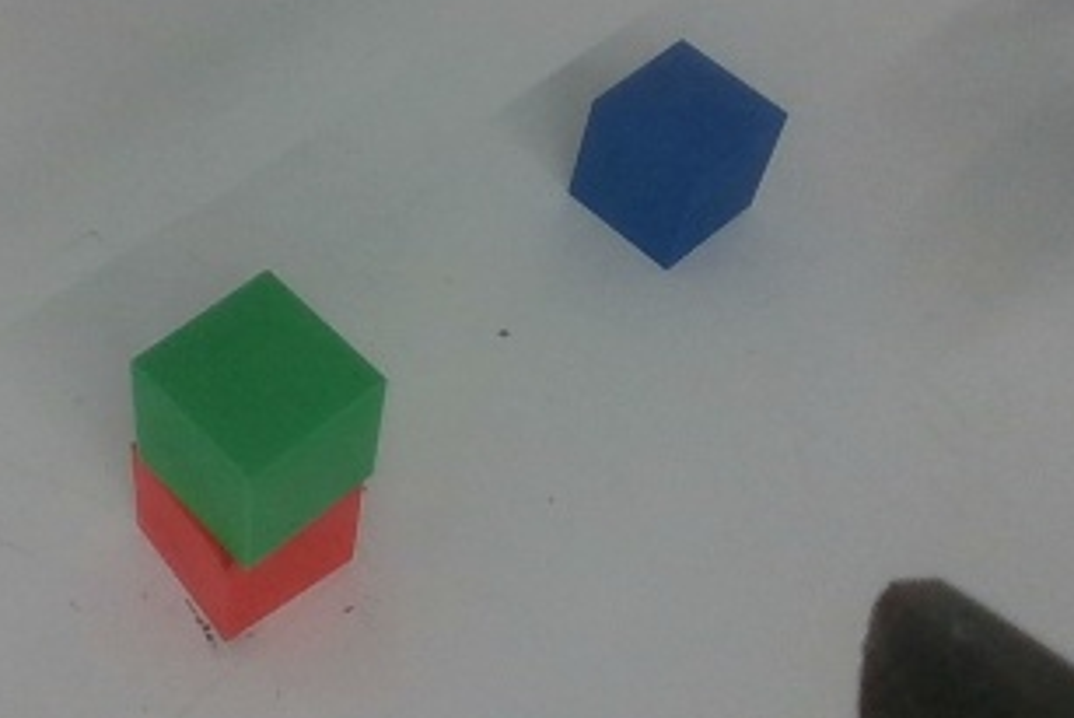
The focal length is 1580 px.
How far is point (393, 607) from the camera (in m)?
0.497
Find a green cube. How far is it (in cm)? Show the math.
Pixel: (257, 383)
Opposite edges: (178, 329), (337, 497)
Size in pixels = √((337 - 178)² + (497 - 329)²) = 231 px
Real size ≈ 6.7 cm
Depth = focal length · real size / size in pixels = 1580 · 6.7 / 231 = 45.8 cm
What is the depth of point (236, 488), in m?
0.417
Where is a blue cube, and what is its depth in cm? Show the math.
Pixel: (683, 131)
Opposite edges: (615, 225), (731, 76)
Size in pixels = √((731 - 615)² + (225 - 76)²) = 189 px
Real size ≈ 6.7 cm
Depth = focal length · real size / size in pixels = 1580 · 6.7 / 189 = 56.0 cm
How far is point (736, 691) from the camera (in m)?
0.485
